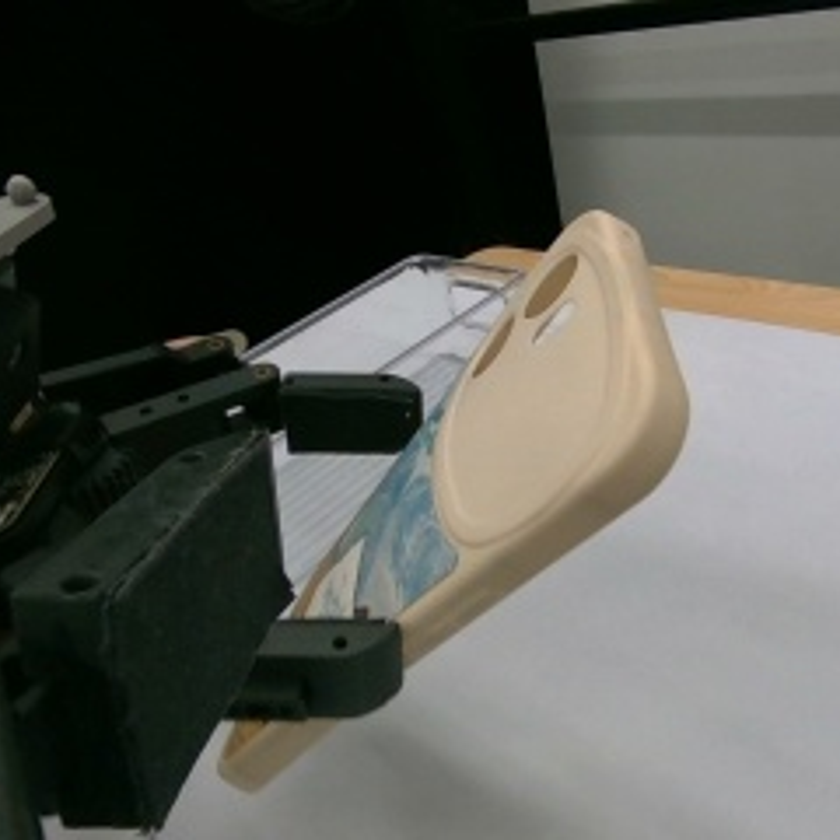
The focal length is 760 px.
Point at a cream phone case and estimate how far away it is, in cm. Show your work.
Position in the image: (547, 446)
Edge pixels: (405, 641), (654, 294)
Apparent span = sqrt((654 - 405)**2 + (641 - 294)**2) = 427 px
Real span ~ 8.5 cm
Depth = focal length * real span / apparent span = 760 * 8.5 / 427 = 15.1 cm
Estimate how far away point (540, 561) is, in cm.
13.7
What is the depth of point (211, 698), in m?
0.079
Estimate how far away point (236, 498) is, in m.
0.085
